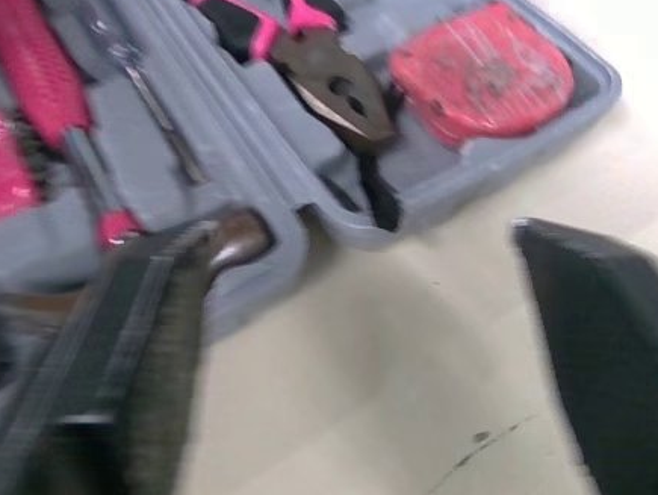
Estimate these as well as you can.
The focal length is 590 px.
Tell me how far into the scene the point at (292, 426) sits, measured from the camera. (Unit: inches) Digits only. 6.4
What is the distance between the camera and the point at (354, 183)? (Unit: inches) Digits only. 7.6
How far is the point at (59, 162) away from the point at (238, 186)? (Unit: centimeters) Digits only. 6.1
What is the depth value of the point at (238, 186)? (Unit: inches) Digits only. 7.3
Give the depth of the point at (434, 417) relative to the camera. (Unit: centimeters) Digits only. 16.7
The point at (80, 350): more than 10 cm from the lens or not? no
